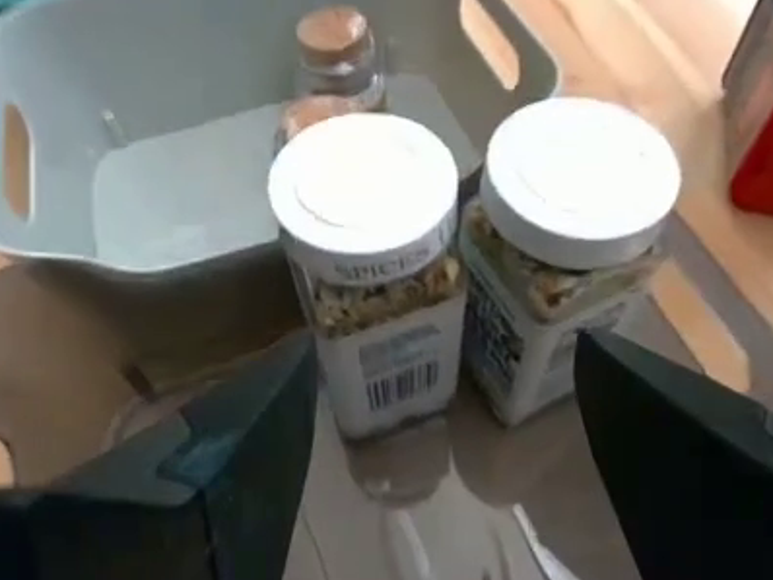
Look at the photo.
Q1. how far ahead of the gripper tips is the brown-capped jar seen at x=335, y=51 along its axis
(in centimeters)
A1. 17.3 cm

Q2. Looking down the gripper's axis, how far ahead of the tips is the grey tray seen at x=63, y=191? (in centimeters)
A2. 15.7 cm

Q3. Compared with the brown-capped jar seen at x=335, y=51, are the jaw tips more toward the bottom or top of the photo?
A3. bottom

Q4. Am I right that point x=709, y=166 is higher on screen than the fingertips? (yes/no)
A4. yes

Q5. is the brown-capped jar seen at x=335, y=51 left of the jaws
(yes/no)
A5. yes

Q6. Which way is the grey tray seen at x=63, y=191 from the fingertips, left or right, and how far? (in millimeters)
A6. 147 mm left

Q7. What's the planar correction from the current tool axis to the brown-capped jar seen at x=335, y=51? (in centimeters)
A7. 3.3 cm left and 3.9 cm up

